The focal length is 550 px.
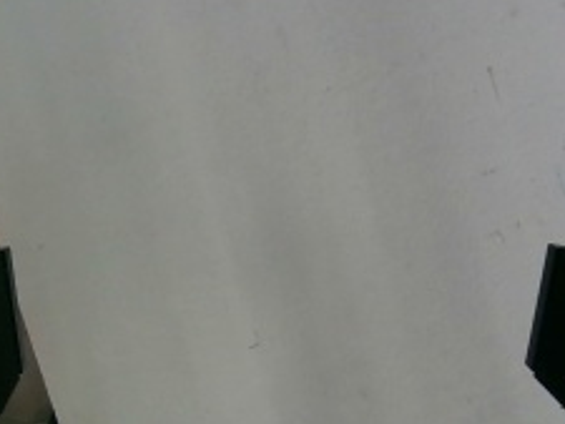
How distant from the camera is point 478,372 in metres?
0.254

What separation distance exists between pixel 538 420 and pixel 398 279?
89 millimetres

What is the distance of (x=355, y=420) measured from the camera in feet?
0.824

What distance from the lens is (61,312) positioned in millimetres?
245

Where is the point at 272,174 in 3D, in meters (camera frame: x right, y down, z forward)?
(-0.005, -0.017, 0.252)

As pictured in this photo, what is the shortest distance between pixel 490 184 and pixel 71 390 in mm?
214

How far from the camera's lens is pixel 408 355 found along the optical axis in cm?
25.3

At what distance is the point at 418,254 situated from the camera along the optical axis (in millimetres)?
254

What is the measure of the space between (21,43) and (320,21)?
5.54 inches

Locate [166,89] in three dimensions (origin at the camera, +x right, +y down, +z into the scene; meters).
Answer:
(-0.054, -0.057, 0.251)

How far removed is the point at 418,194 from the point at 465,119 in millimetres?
40

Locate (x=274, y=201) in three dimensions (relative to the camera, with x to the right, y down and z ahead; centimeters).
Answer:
(-0.4, -0.4, 25.2)

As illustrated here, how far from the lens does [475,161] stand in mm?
257

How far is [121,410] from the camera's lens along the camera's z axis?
0.246 metres

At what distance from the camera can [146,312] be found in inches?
9.74

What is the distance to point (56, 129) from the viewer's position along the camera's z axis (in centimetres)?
24.8

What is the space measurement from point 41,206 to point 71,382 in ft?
0.277

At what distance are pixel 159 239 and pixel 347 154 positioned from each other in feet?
0.310
